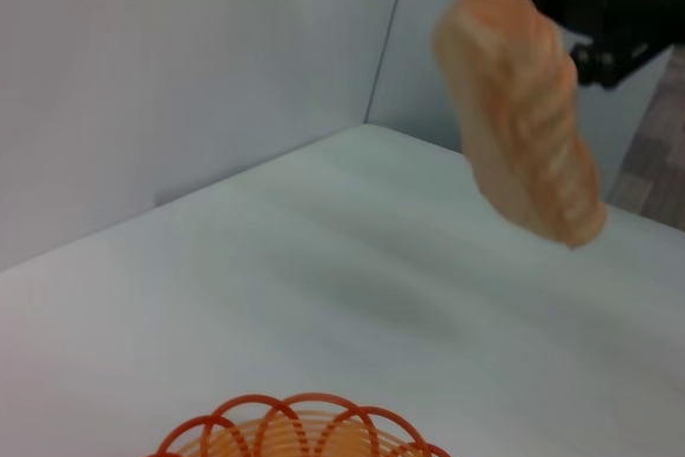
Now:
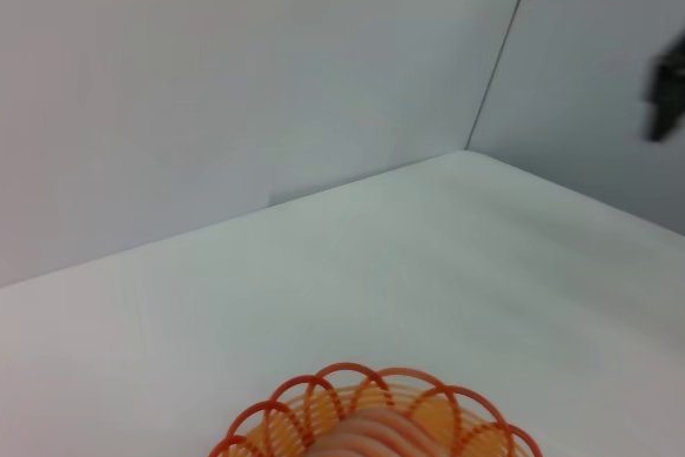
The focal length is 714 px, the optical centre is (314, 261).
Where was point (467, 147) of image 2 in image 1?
[366, 120]
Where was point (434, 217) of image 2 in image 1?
[336, 201]
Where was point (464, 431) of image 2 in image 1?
[382, 455]
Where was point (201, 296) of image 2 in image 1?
[81, 320]
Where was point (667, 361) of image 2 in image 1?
[579, 336]
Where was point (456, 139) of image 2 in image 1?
[354, 112]
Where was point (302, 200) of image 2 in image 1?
[193, 194]
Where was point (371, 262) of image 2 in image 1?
[273, 259]
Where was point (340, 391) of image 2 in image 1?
[242, 428]
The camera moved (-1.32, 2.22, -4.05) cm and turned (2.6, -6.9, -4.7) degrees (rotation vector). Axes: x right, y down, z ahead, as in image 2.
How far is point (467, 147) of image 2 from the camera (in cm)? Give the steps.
Match in image 1: (366, 120)
Lens distortion: small
Without the rotation = (366, 120) rotated by (-2.6, 6.9, 4.7) degrees = (463, 160)
Shift in y = 160 - 147 = 13 px
Pixels from centre = 160 - 261 = -101 px
Depth = (focal length * move down - pixels from centre * move ahead) / shift = (714 * 2.22 - (-101) * (-4.05)) / 13 = (1585.08 - 409.05) / 13 = 1176.03 / 13 = 90.5 cm
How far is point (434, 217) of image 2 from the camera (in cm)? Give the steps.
Match in image 1: (336, 201)
Lens distortion: small
Without the rotation = (336, 201) rotated by (-2.6, 6.9, 4.7) degrees = (426, 239)
Shift in y = 239 - 217 = 22 px
Pixels from centre = 239 - 261 = -22 px
Depth = (focal length * move down - pixels from centre * move ahead) / shift = (714 * 2.22 - (-22) * (-4.05)) / 22 = (1585.08 - 89.1) / 22 = 1495.98 / 22 = 68.0 cm
